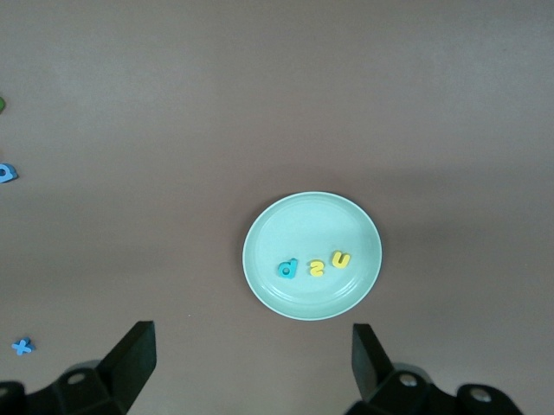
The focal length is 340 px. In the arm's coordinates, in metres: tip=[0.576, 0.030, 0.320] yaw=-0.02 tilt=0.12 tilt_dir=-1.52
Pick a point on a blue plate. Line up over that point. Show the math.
Blue plate: pixel (310, 228)
Where the gripper would land: (267, 198)
Error right in the image ~ 0.062 m
Error up in the image ~ -0.045 m
Image right, in the arm's axes = (cos(yaw), sin(yaw)) = (cos(-0.02), sin(-0.02)) = (1.000, -0.020)
Image up, in the arm's axes = (-sin(yaw), cos(yaw)) = (0.020, 1.000)
Move = error right * image right + error up * image up = 0.062 * (1.000, -0.020) + (-0.045) * (0.020, 1.000) = (0.061, -0.046) m
Goal = tip + move = (0.576, 0.030) + (0.061, -0.046) = (0.637, -0.016) m
Distance to move = sqrt(0.061**2 + (-0.046)**2) = 0.076 m
Lined up before moving (within 0.02 m)? 0.076 >= 0.02, so no
